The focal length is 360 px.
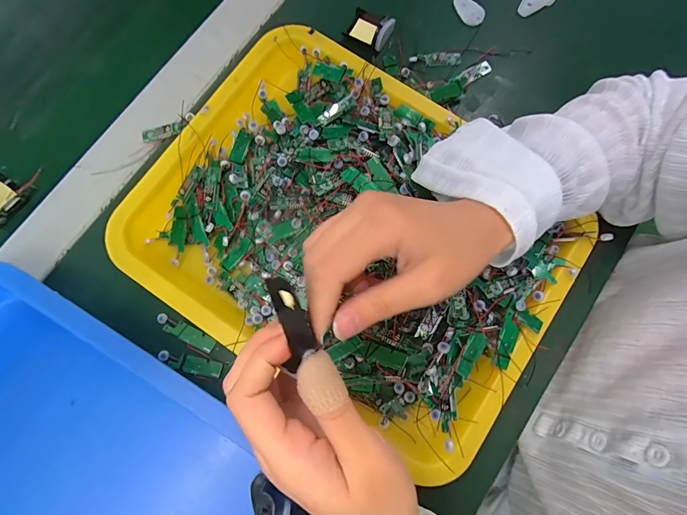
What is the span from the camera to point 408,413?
0.938ft

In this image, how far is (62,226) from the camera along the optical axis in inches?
12.30

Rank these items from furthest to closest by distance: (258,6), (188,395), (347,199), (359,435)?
(258,6)
(347,199)
(188,395)
(359,435)

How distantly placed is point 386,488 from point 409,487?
0.048 feet

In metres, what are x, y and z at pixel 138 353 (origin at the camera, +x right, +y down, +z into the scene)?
(-0.148, 0.070, 0.262)

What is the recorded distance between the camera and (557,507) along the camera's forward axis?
24.3 cm

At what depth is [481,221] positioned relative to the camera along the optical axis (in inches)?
7.88

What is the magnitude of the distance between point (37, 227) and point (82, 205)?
1.48 inches

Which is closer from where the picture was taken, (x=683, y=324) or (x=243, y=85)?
(x=683, y=324)

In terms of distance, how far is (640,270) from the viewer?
0.286 metres

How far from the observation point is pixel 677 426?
0.193m

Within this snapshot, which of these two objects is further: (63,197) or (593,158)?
(63,197)

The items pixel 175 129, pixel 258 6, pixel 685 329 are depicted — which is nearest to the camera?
pixel 685 329

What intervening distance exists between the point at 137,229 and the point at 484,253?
10.69 inches

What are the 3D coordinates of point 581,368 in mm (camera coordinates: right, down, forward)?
(178, 83, 271)

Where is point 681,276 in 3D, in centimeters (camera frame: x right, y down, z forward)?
(23.1, 1.3, 24.8)

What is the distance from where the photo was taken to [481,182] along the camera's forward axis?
21.8cm

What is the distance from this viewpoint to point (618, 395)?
234mm

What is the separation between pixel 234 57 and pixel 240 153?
10.8cm

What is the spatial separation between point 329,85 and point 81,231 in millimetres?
253

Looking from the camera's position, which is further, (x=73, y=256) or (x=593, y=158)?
(x=73, y=256)

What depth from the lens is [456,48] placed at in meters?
0.359

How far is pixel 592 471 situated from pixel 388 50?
376 millimetres
